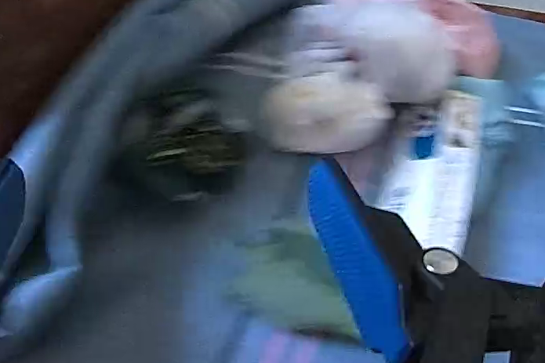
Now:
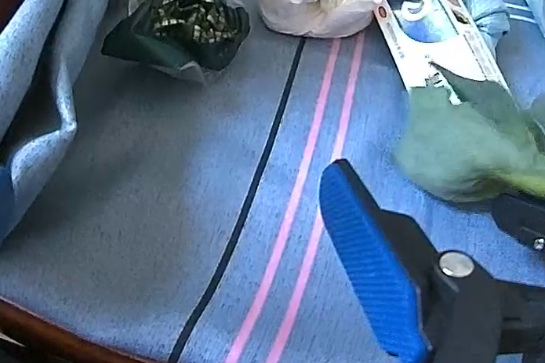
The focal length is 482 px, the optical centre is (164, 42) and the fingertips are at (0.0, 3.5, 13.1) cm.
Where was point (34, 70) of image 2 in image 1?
[38, 206]
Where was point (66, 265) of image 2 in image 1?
out of view
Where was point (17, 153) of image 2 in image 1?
[23, 287]
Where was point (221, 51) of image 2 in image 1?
[224, 176]
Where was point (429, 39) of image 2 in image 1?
[432, 157]
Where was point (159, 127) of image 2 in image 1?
[161, 251]
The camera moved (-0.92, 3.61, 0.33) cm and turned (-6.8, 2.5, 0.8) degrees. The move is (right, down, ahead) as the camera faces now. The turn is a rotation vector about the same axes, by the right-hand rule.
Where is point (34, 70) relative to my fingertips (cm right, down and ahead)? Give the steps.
In image 1: (38, 206)
Lens distortion: too large to triangulate
Depth by eye ~ 19.8 cm
Right of the camera = (x - centre x) * depth / focal length = (34 - 164) * 19.8 / 482 = -5.3 cm
Down from the camera = (y - centre y) * depth / focal length = (70 - 42) * 19.8 / 482 = 1.2 cm
From the fingertips = (right, down, depth) - fingertips = (-5.3, 1.2, 19.8) - (0.0, 3.5, 13.1) = (-5.3, -2.3, 6.7) cm
Between the fingers? no
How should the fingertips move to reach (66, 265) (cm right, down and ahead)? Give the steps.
In image 1: out of view, so can't triangulate
Depth by eye ~ 18.9 cm
Right of the camera ~ -4.2 cm
Down from the camera ~ 9.6 cm
From the fingertips = (right, down, depth) - fingertips = (-4.2, 9.6, 18.9) - (0.0, 3.5, 13.1) = (-4.2, 6.1, 5.8) cm
Between the fingers? no
